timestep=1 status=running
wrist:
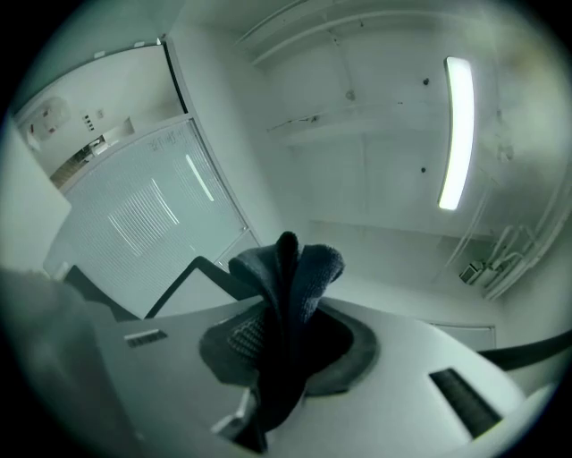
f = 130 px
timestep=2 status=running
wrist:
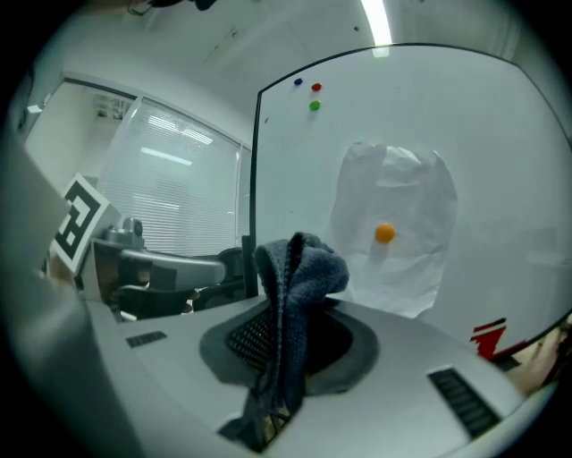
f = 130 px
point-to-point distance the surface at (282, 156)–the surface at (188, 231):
4 ft
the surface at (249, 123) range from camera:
5 ft
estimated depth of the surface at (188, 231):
3 ft
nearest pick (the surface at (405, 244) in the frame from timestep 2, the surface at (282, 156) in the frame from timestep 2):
the surface at (405, 244) in the frame from timestep 2
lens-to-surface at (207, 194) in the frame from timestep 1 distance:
4 ft
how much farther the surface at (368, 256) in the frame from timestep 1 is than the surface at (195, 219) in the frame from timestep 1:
3 ft
